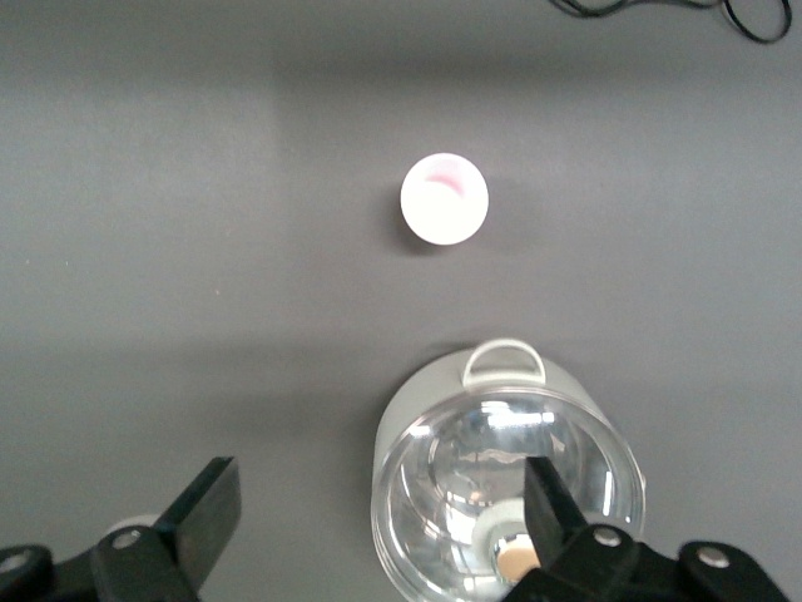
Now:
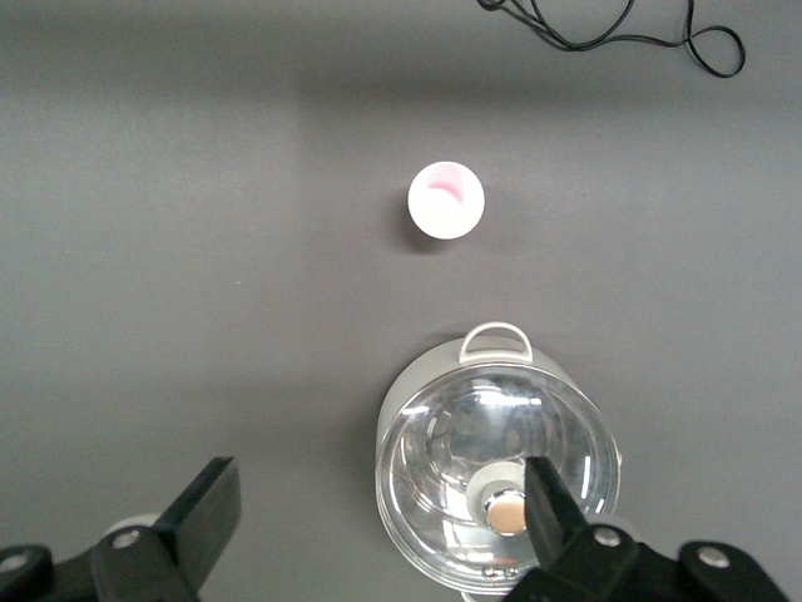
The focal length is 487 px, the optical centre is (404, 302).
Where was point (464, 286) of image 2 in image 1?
[467, 290]
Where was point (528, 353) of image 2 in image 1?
[540, 372]
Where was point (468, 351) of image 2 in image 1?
[472, 372]
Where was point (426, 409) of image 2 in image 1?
[428, 430]
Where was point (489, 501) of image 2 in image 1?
[499, 545]
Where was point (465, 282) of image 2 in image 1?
[468, 286]
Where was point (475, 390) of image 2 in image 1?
[481, 407]
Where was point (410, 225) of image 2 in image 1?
[405, 227]
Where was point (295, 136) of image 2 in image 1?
[272, 126]
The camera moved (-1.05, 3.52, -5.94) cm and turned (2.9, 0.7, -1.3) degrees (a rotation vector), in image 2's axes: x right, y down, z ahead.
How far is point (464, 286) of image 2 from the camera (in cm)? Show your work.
In image 1: (467, 290)
Lens distortion: small
Without the rotation = (467, 290) rotated by (-2.9, -0.7, 1.3) degrees = (461, 316)
Disparity in y = 316 − 286 = 30 px
Pixels from centre = 316 − 302 = 14 px
Depth = (focal length × move down − pixels from centre × move ahead) ÷ disparity = (487 × 3.52 − 14 × (-5.94)) ÷ 30 = (1714.24 − (-83.16)) ÷ 30 = 1797.4 ÷ 30 = 59.9 cm
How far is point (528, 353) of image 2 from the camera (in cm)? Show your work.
In image 1: (540, 372)
Lens distortion: small
Without the rotation = (540, 372) rotated by (-2.9, -0.7, 1.3) degrees = (533, 400)
Disparity in y = 400 − 353 = 47 px
Pixels from centre = 400 − 302 = 98 px
Depth = (focal length × move down − pixels from centre × move ahead) ÷ disparity = (487 × 3.52 − 98 × (-5.94)) ÷ 47 = (1714.24 − (-582.12)) ÷ 47 = 2296.36 ÷ 47 = 48.9 cm
